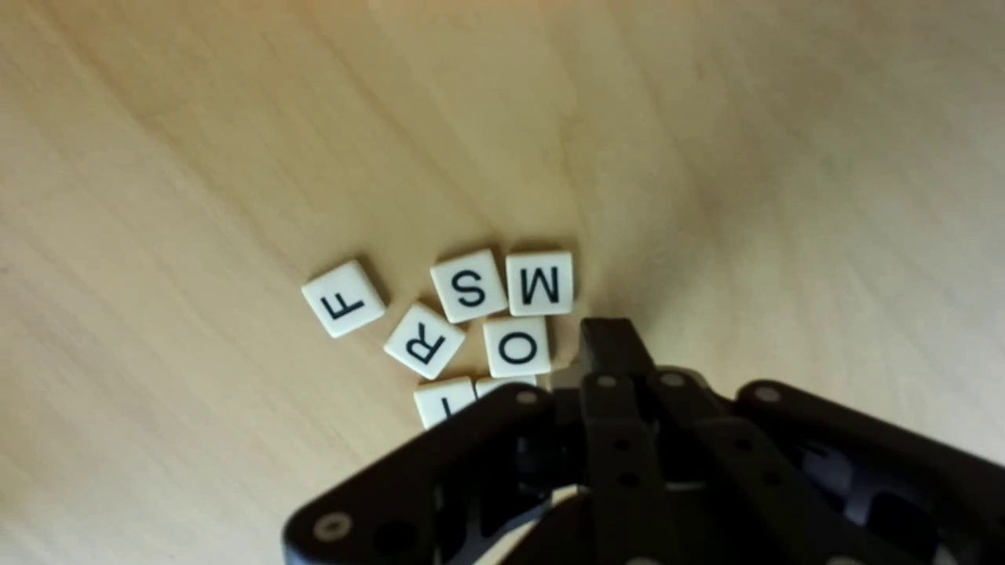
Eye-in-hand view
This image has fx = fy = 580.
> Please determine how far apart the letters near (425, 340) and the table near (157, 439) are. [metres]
About 0.101 m
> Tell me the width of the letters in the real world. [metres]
About 0.019 m
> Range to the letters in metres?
About 0.171 m
